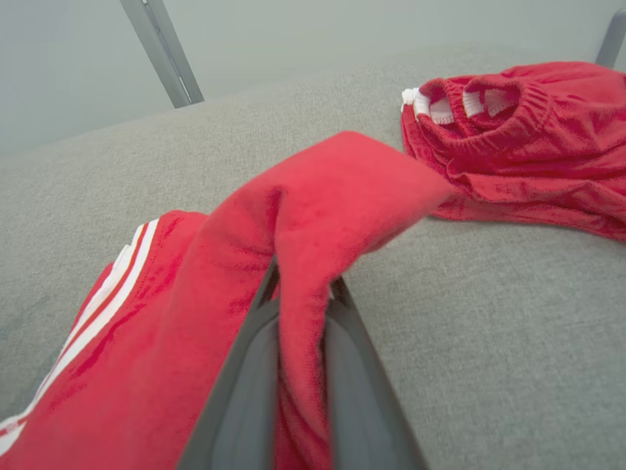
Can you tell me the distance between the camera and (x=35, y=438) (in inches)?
5.05

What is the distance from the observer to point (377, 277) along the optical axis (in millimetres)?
190

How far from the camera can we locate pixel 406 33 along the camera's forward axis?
2.269 feet

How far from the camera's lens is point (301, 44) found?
68.6 cm

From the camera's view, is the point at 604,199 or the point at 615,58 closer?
the point at 604,199

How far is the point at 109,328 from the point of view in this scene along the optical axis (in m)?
0.160

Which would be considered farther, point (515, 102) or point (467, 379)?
point (515, 102)

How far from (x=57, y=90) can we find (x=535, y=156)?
2.945 ft

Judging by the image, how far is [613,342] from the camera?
0.485 ft

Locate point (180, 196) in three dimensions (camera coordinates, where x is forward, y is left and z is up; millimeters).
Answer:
(266, 112, 32)

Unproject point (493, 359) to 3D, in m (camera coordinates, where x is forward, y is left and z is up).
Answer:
(0.154, -0.083, -0.057)

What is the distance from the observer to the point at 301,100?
1.162 feet

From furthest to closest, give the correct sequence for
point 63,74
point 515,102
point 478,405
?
1. point 63,74
2. point 515,102
3. point 478,405

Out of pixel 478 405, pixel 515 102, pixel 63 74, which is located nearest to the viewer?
pixel 478 405

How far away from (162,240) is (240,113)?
0.212m

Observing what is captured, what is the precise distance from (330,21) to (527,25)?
42.2 centimetres

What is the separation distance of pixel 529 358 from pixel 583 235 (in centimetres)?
8.5

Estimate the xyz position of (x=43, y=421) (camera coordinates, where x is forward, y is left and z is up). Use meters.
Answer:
(0.132, 0.120, -0.083)

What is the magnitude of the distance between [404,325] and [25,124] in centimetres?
96.4

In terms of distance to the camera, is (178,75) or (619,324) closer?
(619,324)

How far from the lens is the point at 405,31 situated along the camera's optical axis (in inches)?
27.14

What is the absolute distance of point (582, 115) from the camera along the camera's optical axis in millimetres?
172

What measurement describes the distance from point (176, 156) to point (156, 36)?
505 millimetres
